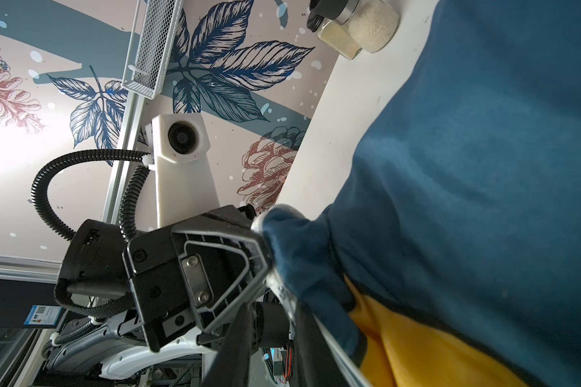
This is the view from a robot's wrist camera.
Check whether the spice jar at pixel [332, 35] lies right of the TCP.
A: Yes
B: No
=> A
Still short of the spice jar at pixel [332, 35] after the jaws advance 70 cm straight ahead?
A: Yes
B: No
=> B
